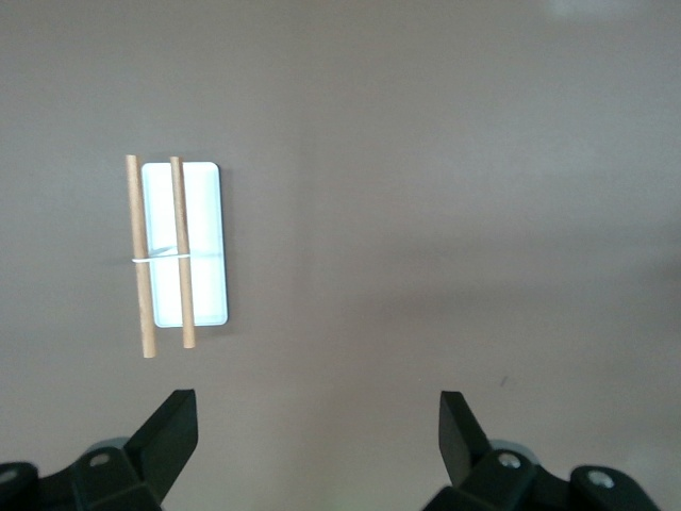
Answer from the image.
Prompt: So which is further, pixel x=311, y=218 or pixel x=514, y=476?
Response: Pixel x=311, y=218 is the more distant one.

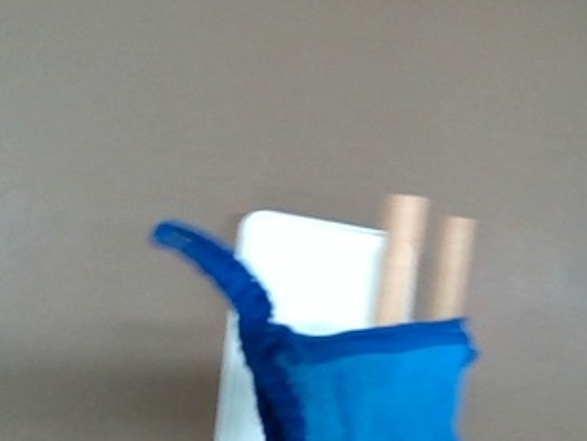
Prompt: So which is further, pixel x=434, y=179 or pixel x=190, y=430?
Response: Pixel x=434, y=179 is the more distant one.

